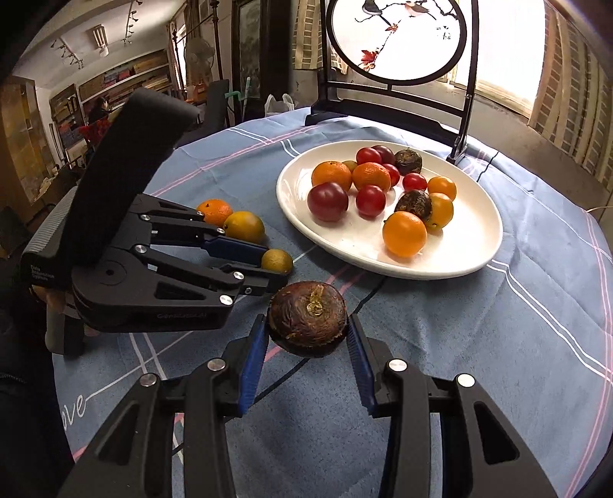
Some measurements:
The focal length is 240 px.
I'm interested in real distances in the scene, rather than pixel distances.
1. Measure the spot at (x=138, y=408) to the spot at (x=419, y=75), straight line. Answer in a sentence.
It comes to 555 millimetres.
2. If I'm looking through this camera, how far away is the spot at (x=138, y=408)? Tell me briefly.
Around 48 millimetres.
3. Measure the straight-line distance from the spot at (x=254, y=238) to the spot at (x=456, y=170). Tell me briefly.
Somewhere around 284 millimetres.
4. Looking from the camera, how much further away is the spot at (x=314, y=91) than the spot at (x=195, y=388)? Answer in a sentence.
It's 1199 millimetres farther away.
